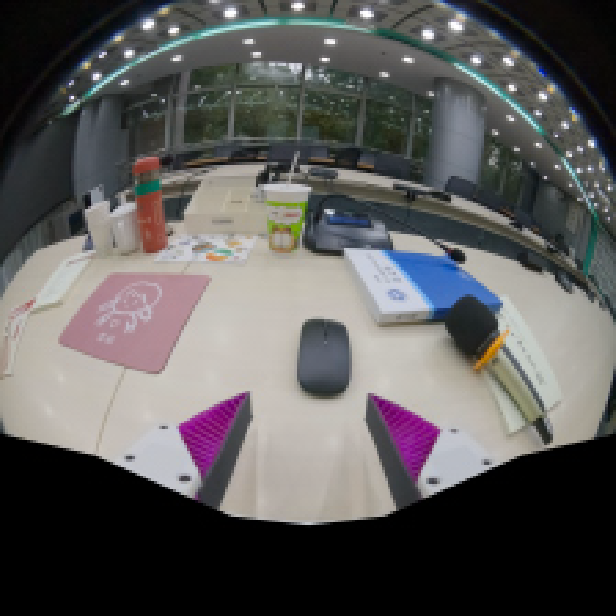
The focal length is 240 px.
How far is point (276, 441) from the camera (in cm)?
19.4
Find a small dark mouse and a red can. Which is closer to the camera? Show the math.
Small dark mouse: at (323, 361), depth ≈ 24.9 cm
Red can: at (147, 171), depth ≈ 34.9 cm
Compare the depths: 24.9 < 34.9
Closer to the camera: small dark mouse
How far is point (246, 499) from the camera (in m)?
0.14
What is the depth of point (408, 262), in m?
0.46
